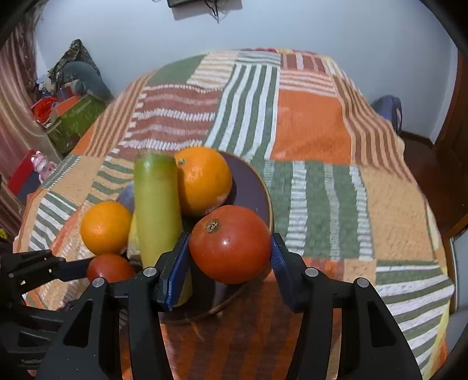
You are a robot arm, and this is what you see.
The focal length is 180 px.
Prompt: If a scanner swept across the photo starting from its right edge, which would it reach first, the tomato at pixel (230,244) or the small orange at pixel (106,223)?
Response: the tomato

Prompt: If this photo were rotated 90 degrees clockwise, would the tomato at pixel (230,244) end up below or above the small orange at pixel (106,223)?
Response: below

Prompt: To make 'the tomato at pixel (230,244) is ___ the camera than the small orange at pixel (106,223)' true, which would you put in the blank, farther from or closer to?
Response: closer to

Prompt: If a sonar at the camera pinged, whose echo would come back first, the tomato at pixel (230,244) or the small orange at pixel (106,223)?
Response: the tomato

